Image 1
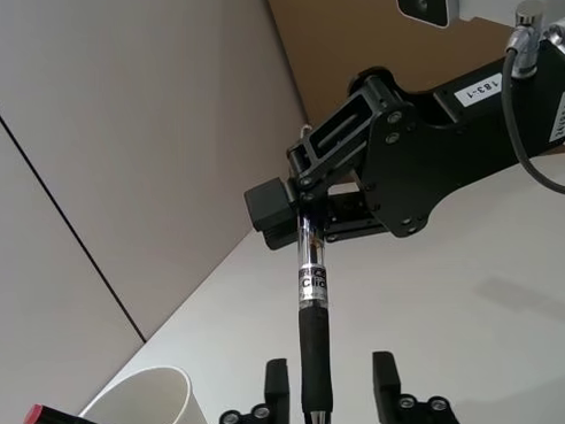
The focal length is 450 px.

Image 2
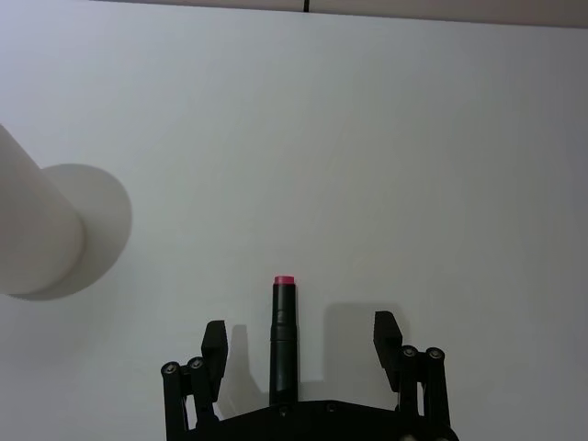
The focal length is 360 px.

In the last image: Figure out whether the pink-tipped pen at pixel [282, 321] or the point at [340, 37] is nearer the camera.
The pink-tipped pen at pixel [282, 321]
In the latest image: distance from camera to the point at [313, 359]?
Around 20.5 cm
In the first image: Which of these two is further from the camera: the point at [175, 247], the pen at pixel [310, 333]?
The point at [175, 247]
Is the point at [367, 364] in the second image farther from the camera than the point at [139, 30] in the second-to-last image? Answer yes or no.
No
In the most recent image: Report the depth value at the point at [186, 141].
Around 25.1 cm
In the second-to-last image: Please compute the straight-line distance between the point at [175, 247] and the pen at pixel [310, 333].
Around 48.9 cm
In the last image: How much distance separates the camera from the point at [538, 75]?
Around 29.1 cm
